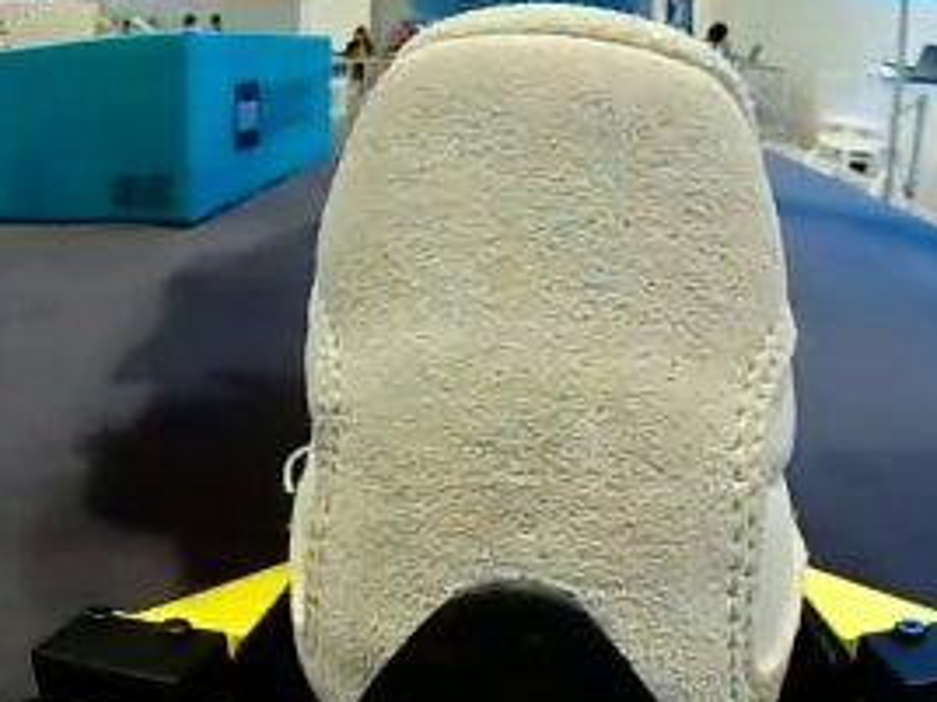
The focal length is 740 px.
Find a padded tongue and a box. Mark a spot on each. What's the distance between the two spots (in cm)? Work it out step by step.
Padded tongue: at (550, 333), depth ≈ 8.1 cm
Box: at (155, 130), depth ≈ 46.0 cm
Offset across the image ≈ 30.1 cm
Depth offset = 46.0 − 8.1 = 37.9 cm
Total distance = √(offset across the image² + depth offset²) = √(30.1² + 37.9²) = 48.4 cm
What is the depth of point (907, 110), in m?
4.049
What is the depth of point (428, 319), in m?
0.083
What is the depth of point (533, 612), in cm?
7.3
